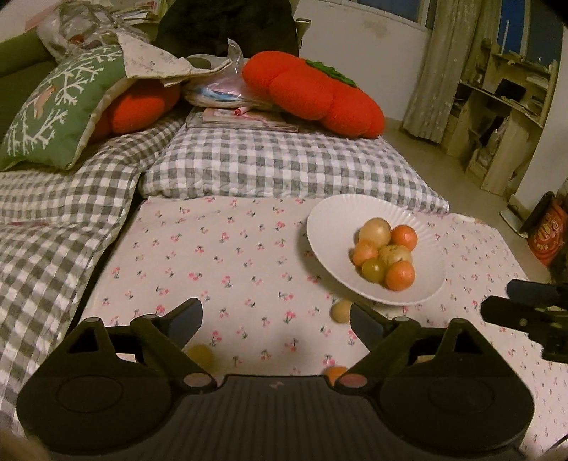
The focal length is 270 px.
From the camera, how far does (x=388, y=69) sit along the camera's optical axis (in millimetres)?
1831

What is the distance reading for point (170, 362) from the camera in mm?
67

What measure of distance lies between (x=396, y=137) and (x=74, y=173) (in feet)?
7.62

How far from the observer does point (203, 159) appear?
0.42 metres

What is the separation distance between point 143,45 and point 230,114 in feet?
0.92

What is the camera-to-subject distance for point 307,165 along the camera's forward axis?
455 millimetres

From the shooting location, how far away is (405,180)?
48.0cm

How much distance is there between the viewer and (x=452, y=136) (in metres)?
1.83

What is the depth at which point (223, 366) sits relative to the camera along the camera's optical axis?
9.70 inches

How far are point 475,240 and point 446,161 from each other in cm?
181.8

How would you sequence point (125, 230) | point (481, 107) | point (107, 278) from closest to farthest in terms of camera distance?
1. point (107, 278)
2. point (125, 230)
3. point (481, 107)

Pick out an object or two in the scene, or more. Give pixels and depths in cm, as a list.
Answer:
- yellowish fruit [200, 355]: 23.5 cm

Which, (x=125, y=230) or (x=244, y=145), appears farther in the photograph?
(x=244, y=145)

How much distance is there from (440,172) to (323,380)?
6.730 ft

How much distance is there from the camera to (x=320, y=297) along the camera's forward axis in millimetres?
322

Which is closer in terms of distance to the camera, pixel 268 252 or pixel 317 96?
pixel 268 252

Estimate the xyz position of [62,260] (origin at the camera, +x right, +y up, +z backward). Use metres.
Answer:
(-0.270, -0.023, -0.254)

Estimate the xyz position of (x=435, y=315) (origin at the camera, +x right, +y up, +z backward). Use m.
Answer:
(0.226, -0.103, -0.315)
